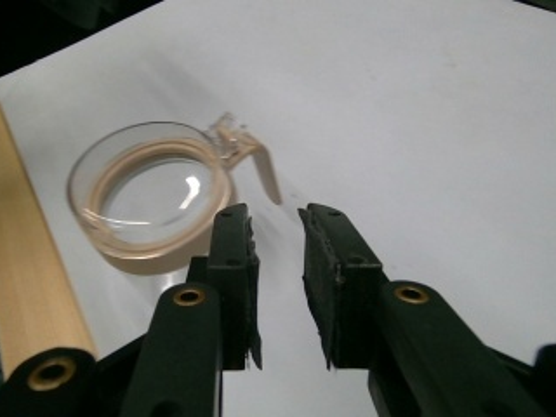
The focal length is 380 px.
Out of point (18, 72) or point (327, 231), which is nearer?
point (327, 231)

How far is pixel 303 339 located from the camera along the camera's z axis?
0.769 ft

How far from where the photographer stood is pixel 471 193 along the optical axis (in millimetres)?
288

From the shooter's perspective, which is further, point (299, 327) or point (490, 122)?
point (490, 122)

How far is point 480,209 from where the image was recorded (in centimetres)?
28.0

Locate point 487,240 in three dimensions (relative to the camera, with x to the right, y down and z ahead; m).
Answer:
(0.139, 0.022, 0.265)

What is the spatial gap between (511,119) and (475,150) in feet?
0.160

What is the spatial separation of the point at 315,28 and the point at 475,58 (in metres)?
0.169

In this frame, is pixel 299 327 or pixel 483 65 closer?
pixel 299 327

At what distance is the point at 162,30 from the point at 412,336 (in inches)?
19.95

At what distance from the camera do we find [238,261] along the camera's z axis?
0.250ft

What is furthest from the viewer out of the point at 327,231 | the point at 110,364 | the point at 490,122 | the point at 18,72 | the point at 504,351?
the point at 18,72

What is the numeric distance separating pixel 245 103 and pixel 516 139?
0.233m

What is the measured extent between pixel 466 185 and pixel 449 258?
0.216 feet

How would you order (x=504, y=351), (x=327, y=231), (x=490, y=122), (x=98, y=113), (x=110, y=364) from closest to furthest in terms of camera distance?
1. (x=110, y=364)
2. (x=327, y=231)
3. (x=504, y=351)
4. (x=490, y=122)
5. (x=98, y=113)

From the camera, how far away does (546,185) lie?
28.7 centimetres

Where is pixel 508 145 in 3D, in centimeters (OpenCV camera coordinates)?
(18.0, -5.0, 31.2)

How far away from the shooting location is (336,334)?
3.07 inches

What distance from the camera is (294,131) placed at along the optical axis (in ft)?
1.123

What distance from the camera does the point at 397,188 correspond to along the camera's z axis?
295 mm

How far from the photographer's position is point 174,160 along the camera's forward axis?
20.7 centimetres

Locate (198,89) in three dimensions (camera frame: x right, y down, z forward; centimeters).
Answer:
(-8.4, -12.5, 39.1)

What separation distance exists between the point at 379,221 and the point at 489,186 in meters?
0.086
